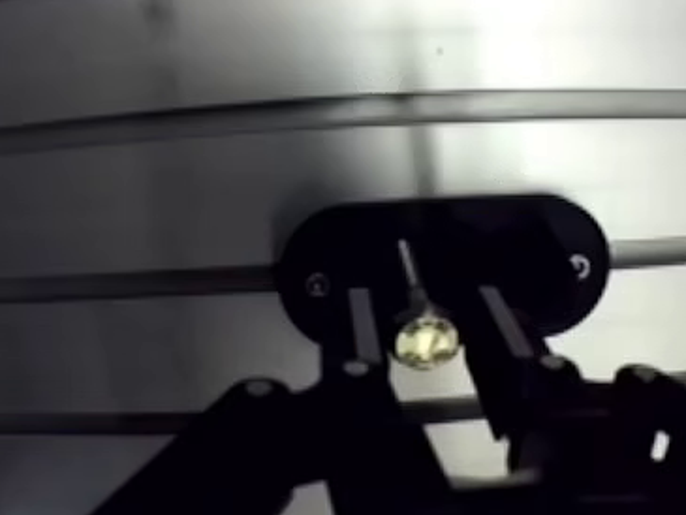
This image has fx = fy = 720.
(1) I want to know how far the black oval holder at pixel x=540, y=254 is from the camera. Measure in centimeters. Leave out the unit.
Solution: 21.4
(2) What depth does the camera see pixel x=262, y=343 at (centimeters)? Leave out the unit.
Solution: 22.9
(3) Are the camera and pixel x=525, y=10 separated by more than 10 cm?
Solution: yes
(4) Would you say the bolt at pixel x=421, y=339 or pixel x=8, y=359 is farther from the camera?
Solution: pixel x=8, y=359
